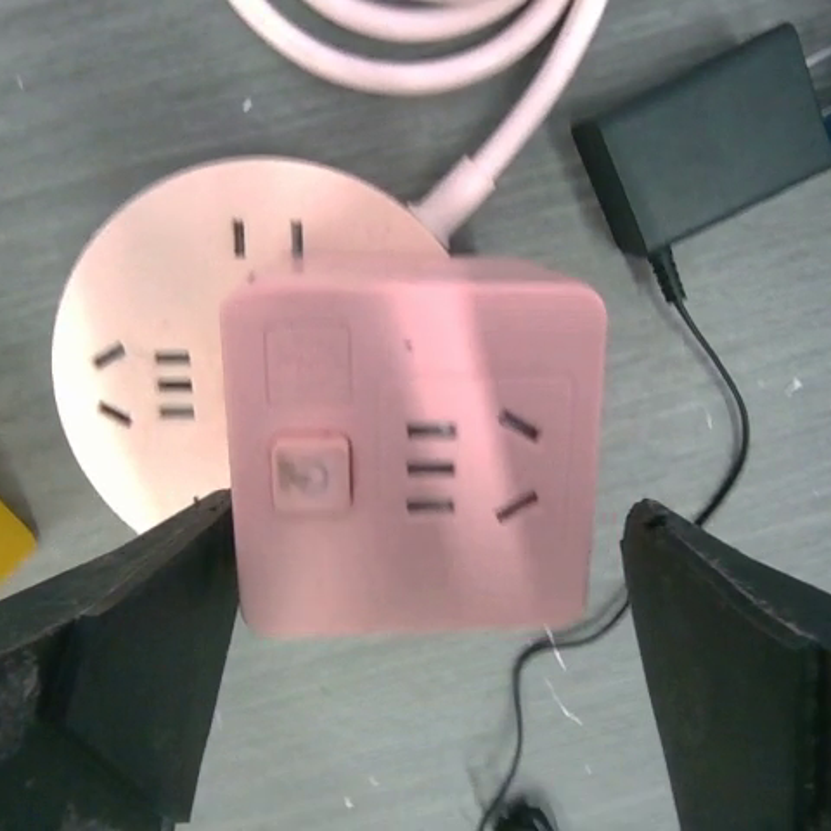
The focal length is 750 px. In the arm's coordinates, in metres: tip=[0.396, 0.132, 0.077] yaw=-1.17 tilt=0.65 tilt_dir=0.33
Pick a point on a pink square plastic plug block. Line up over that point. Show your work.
Pink square plastic plug block: at (416, 442)
Where the gripper would land: (432, 515)
Error right in the picture ≈ -0.003 m
Error up in the picture ≈ 0.023 m
Picture right, in the arm's axes = (cos(yaw), sin(yaw)) = (cos(-1.17), sin(-1.17)) = (0.390, -0.921)
Picture up, in the arm's axes = (-sin(yaw), cos(yaw)) = (0.921, 0.390)
Move = error right * picture right + error up * picture up = -0.003 * (0.390, -0.921) + 0.023 * (0.921, 0.390) = (0.020, 0.012) m
Target = tip + move = (0.396, 0.132) + (0.020, 0.012) = (0.416, 0.144) m
Length of the move = sqrt(0.020^2 + 0.012^2) = 0.023 m
Lined up to begin with (within 0.02 m)? 0.023 >= 0.02, so no
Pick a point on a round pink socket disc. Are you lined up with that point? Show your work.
Round pink socket disc: at (139, 347)
Where the gripper would land: (432, 515)
Error right in the picture ≈ -0.065 m
Error up in the picture ≈ 0.031 m
Picture right, in the arm's axes = (cos(yaw), sin(yaw)) = (cos(-1.17), sin(-1.17)) = (0.390, -0.921)
Picture up, in the arm's axes = (-sin(yaw), cos(yaw)) = (0.921, 0.390)
Move = error right * picture right + error up * picture up = -0.065 * (0.390, -0.921) + 0.031 * (0.921, 0.390) = (0.003, 0.072) m
Target = tip + move = (0.396, 0.132) + (0.003, 0.072) = (0.399, 0.204) m
Length of the move = sqrt(0.003^2 + 0.072^2) = 0.072 m
Lined up (within 0.02 m)? 0.072 >= 0.02, so no
